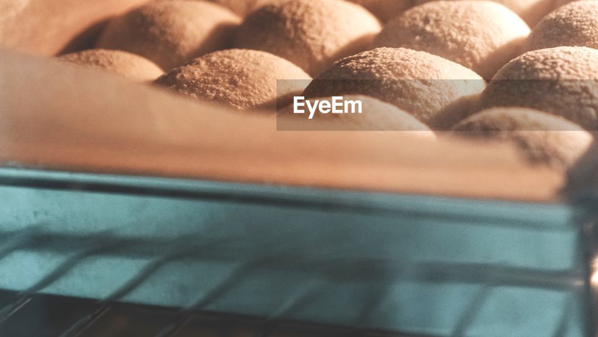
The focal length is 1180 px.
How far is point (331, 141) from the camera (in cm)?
31.3
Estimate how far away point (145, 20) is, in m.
0.525
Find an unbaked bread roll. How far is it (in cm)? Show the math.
Position in the image: (405, 84)
Edges: (318, 76), (478, 93)
Size in pixels = √((478 − 318)² + (93 − 76)²) = 161 px
Physical size ≈ 5.4 cm
Distance from the camera = focal length × physical size ÷ size in pixels = 1180 × 5.4 ÷ 161 = 39.6 cm
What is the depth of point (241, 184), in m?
0.309
